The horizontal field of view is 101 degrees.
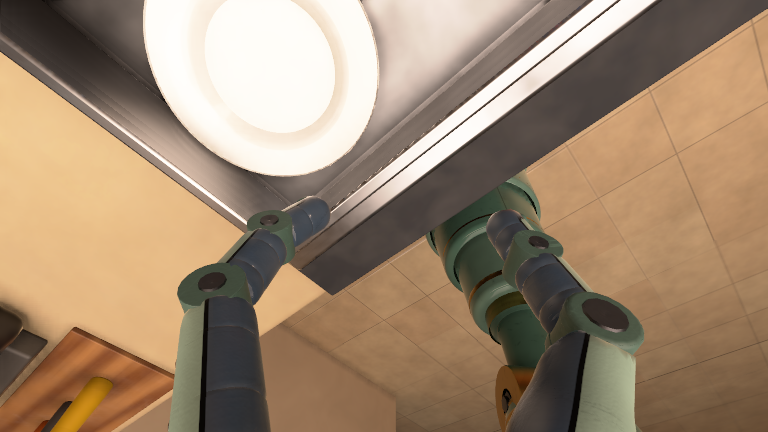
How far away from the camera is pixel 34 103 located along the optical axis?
266 millimetres

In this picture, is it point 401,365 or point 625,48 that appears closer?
point 625,48

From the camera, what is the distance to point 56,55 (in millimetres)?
201

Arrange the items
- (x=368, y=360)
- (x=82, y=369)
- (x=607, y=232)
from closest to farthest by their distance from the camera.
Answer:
1. (x=82, y=369)
2. (x=607, y=232)
3. (x=368, y=360)

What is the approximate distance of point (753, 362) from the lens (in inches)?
74.67

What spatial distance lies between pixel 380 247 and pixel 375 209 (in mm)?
48

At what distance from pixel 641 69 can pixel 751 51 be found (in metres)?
1.348

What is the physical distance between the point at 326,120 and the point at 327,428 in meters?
1.868

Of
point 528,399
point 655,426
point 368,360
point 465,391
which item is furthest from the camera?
point 655,426

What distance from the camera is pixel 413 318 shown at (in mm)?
1769

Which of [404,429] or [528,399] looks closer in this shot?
[528,399]

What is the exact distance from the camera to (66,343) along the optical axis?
433 mm

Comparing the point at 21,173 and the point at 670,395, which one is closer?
the point at 21,173

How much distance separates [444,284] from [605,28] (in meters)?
1.492

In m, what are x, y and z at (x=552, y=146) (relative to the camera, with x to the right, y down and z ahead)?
(0.141, -0.058, 0.267)

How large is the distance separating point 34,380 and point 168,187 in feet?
1.524

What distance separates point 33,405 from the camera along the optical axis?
20.76 inches

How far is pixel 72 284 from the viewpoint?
1.253ft

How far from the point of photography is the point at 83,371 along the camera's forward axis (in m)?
0.468

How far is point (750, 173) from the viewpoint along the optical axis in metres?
1.256

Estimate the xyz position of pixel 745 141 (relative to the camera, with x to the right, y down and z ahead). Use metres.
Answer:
(1.350, -0.278, 1.188)

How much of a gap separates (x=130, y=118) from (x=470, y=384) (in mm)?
2346

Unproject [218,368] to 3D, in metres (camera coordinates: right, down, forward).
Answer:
(-0.023, 0.022, 0.045)
